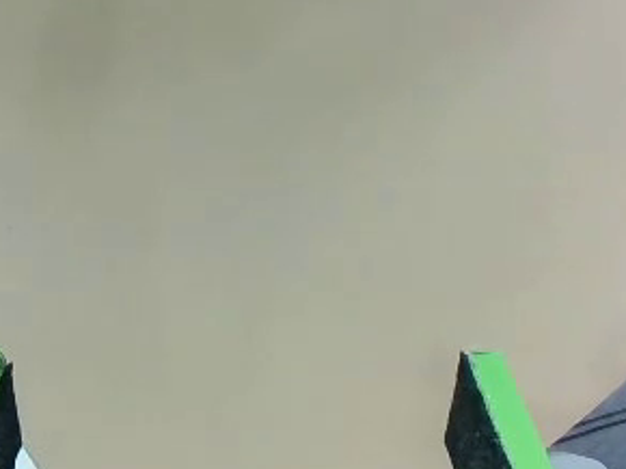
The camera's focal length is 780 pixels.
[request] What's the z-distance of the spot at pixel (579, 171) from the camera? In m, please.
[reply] approx. 0.442 meters
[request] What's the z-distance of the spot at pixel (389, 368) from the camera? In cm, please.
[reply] approx. 42.2 centimeters
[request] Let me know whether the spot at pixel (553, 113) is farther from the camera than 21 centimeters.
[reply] yes
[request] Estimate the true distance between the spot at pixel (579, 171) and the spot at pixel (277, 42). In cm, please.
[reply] approx. 19.2 centimeters
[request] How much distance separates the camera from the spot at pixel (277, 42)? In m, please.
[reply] approx. 0.432 meters
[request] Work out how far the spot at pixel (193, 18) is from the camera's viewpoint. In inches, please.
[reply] approx. 16.9 inches
